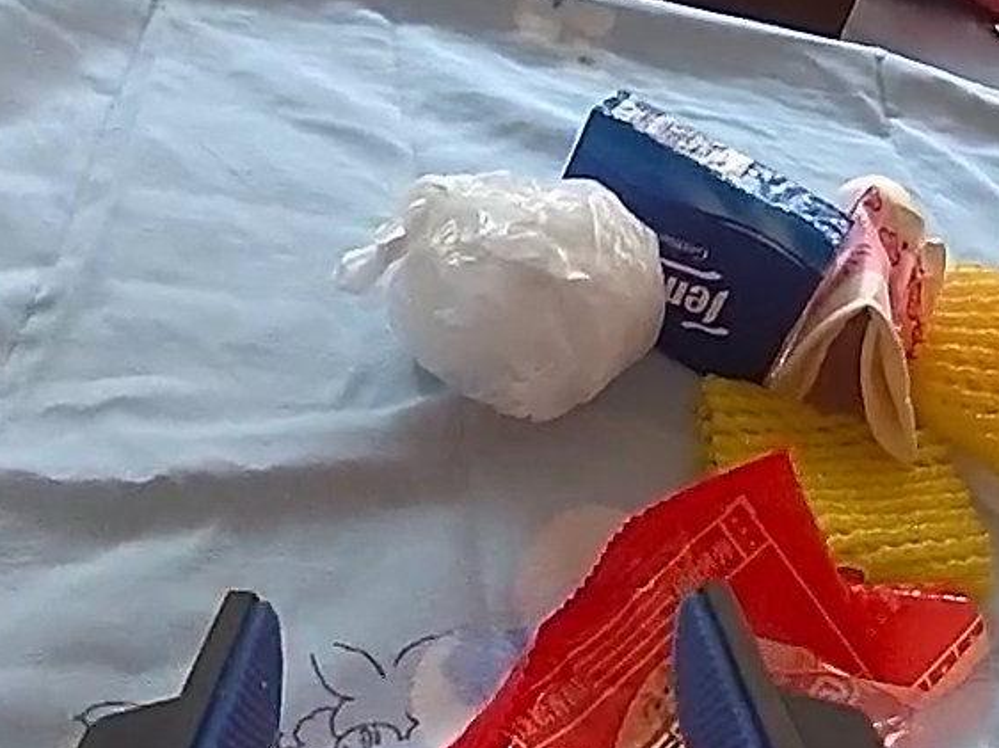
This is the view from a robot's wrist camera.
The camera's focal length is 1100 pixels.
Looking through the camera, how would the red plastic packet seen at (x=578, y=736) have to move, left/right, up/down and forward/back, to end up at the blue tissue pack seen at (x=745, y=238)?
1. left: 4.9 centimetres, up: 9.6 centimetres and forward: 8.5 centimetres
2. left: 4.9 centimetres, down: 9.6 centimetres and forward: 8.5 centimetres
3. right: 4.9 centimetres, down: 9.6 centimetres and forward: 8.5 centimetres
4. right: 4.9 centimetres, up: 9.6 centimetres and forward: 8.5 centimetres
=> 4
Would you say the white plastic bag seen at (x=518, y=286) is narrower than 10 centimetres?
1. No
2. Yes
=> 2
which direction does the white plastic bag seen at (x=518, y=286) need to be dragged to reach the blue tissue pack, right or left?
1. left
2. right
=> 2
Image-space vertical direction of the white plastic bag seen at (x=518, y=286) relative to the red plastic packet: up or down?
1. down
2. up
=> 2
